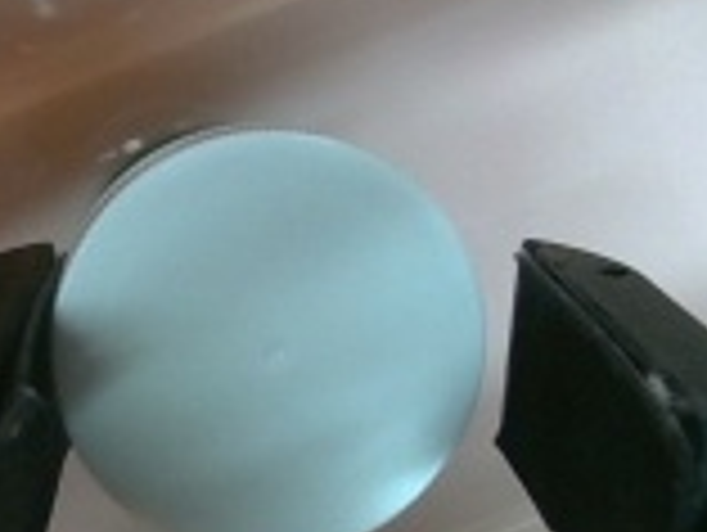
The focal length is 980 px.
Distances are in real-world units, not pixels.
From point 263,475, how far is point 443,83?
75 mm

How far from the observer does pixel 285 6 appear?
0.460 feet

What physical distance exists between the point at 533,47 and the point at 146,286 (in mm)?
84

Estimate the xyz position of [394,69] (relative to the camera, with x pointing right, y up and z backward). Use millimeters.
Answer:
(5, 29, -146)

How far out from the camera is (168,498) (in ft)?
0.299

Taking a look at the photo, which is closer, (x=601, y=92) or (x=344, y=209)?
(x=344, y=209)

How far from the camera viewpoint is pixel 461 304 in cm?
9.5

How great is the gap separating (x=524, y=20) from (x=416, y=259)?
0.225ft

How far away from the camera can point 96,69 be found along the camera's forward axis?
0.442 ft

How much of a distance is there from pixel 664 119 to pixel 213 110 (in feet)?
0.225

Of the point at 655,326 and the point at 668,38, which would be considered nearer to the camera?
the point at 655,326

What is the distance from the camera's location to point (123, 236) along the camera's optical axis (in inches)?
3.45

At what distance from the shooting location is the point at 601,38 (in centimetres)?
15.3

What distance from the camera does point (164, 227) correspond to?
8.9 centimetres

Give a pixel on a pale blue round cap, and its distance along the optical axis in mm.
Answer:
[267, 340], 92 mm

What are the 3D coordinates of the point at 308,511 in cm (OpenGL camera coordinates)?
(-0.5, -2.3, -9.4)

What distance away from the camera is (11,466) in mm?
73

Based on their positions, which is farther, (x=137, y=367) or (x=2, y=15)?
(x=2, y=15)
